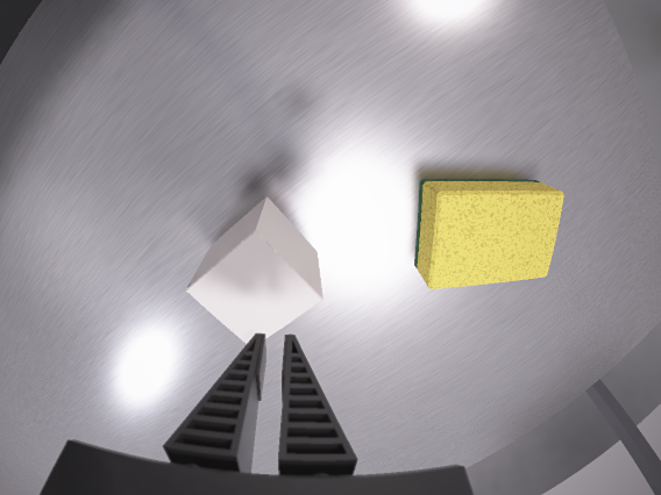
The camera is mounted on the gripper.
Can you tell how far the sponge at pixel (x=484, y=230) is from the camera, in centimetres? 20.1 cm
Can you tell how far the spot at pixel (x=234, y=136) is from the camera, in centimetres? 19.9 cm
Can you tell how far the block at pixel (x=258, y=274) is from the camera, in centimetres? 16.9 cm
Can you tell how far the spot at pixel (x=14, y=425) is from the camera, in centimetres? 31.7 cm
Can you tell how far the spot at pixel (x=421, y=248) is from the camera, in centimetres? 22.5 cm
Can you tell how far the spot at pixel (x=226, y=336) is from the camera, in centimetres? 25.9 cm
